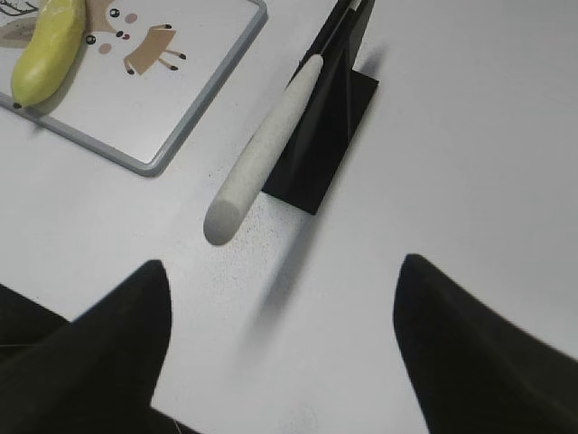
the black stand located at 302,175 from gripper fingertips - 11 inches
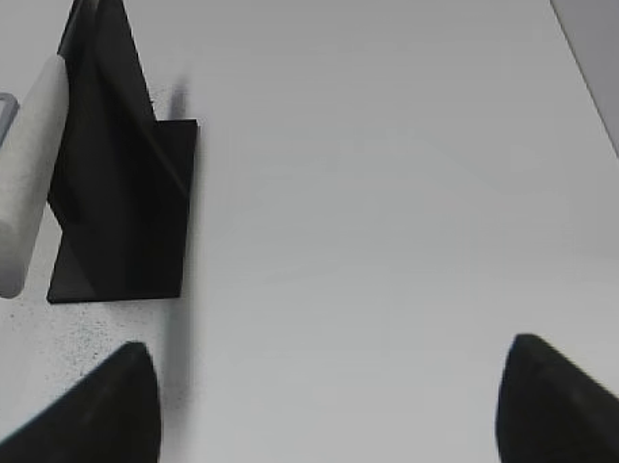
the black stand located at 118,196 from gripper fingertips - 12 inches
